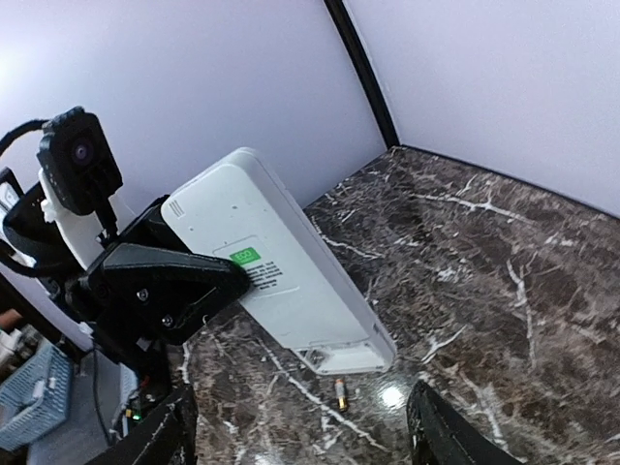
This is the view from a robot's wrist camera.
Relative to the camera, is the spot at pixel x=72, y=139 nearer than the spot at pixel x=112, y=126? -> yes
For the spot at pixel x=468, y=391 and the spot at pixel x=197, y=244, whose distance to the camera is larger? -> the spot at pixel x=468, y=391
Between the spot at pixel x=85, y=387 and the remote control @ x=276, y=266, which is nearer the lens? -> the remote control @ x=276, y=266
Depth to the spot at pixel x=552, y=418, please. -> 233 mm
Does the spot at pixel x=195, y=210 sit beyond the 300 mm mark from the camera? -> no
